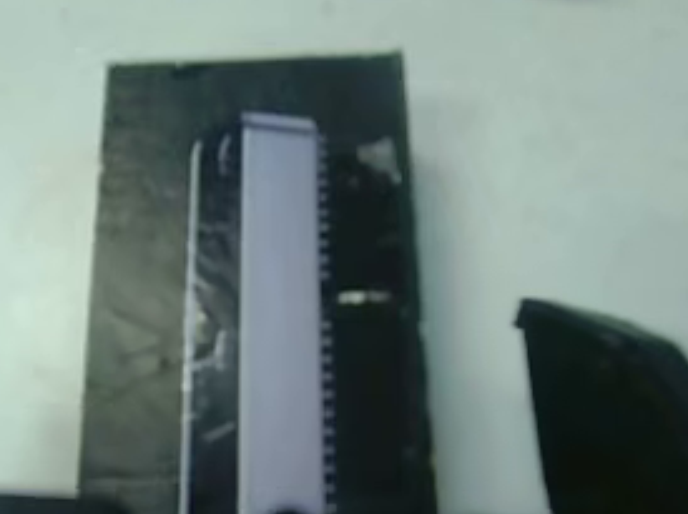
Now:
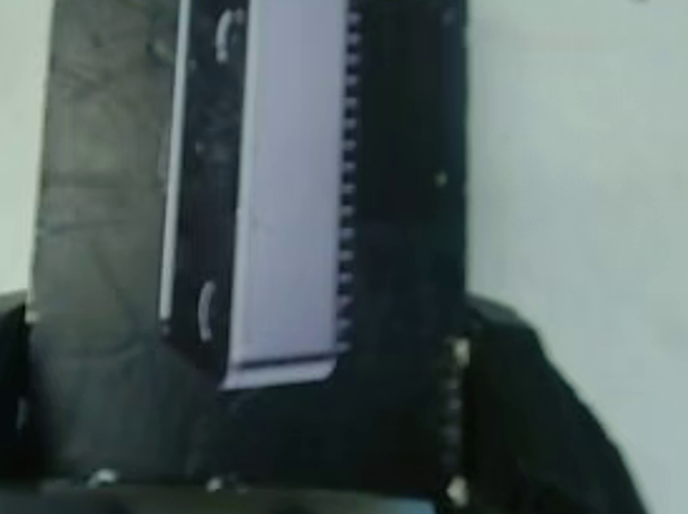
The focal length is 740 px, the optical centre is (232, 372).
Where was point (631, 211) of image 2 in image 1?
out of view
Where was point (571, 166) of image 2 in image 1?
out of view
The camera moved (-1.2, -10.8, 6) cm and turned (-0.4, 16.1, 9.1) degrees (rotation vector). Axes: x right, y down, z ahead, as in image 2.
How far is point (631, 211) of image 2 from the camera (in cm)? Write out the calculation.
Match in image 1: out of view, so can't triangulate
Depth by eye ≈ 13.5 cm
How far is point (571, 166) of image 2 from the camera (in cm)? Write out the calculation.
Match in image 1: out of view, so can't triangulate
Depth by eye ≈ 13.6 cm
